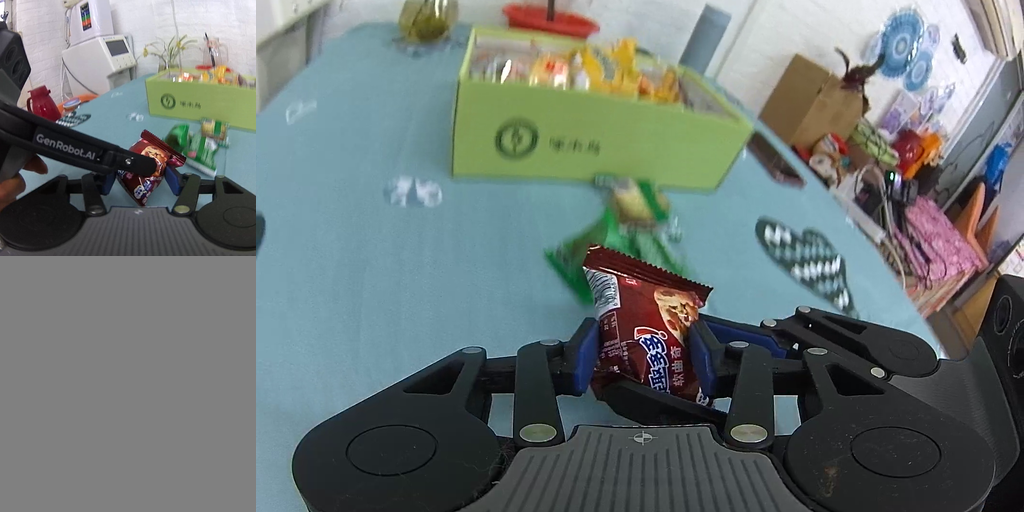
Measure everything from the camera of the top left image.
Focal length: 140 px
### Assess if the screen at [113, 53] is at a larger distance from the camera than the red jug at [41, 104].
yep

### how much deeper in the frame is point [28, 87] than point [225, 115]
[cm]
The difference in camera distance, point [28, 87] minus point [225, 115], is 57.0cm.

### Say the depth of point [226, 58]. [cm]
From the lens, point [226, 58] is about 50.8cm away.

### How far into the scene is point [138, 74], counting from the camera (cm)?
From where the picture was taken, point [138, 74] is about 92.5cm away.

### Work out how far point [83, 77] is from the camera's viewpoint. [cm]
From the look of it, point [83, 77] is 88.3cm from the camera.

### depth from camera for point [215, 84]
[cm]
From the lens, point [215, 84] is about 23.7cm away.

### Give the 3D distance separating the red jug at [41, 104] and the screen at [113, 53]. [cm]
The real-world distance between the red jug at [41, 104] and the screen at [113, 53] is approximately 45.8cm.

